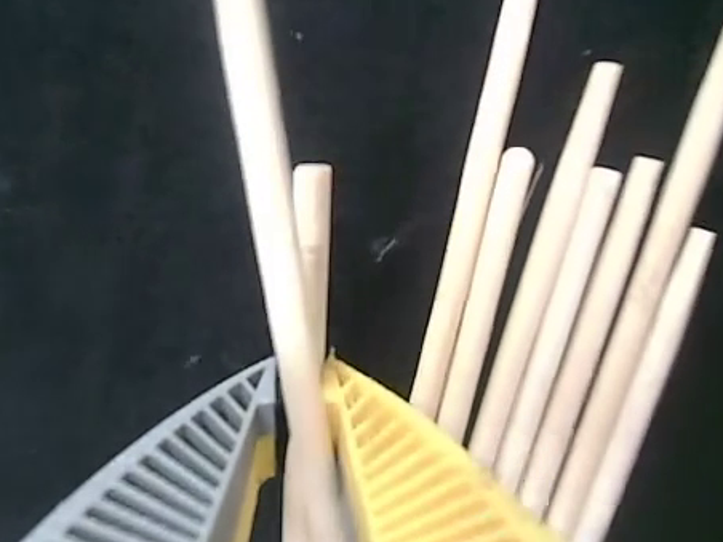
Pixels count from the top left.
<question>Estimate how far from the lens the spot at pixel column 167, row 296 is.
Options: 135 mm | 225 mm | 82 mm</question>
<answer>135 mm</answer>
<question>How much distance separates the camera from the spot at pixel column 343, row 5?
Options: 124 mm | 188 mm</question>
<answer>124 mm</answer>
<question>How far is the spot at pixel column 386, row 318 from me, looking through this camera?
Options: 136 mm | 200 mm</question>
<answer>136 mm</answer>
<question>Please determine how far apart the spot at pixel column 343, row 5 and the spot at pixel column 370, row 80 are.</question>
<answer>13 mm</answer>
